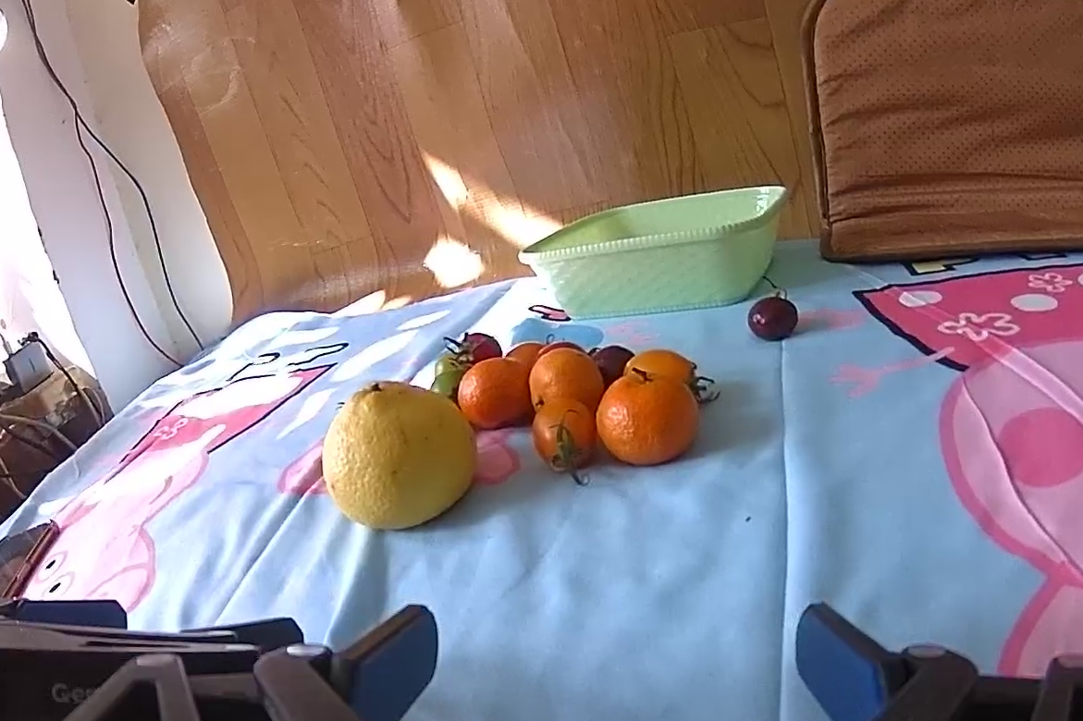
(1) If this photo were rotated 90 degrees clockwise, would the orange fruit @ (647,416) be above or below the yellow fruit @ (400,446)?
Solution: below
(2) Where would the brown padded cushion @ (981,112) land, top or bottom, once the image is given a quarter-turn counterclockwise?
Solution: top
